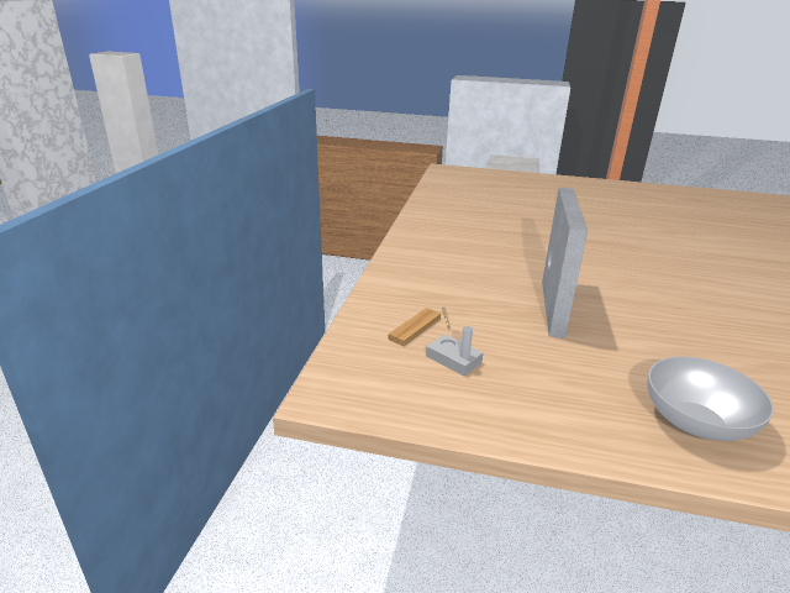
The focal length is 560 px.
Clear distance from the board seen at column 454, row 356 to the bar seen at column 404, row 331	36 millimetres
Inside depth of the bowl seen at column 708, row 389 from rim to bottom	42 millimetres
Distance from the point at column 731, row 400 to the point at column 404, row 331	402 millimetres
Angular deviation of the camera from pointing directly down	61 deg
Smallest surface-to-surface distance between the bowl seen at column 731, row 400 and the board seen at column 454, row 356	193 millimetres
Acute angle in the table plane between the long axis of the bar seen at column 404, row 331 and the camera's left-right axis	53 deg
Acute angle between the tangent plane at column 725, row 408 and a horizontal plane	33 deg
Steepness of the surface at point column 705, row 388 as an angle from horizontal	41 deg
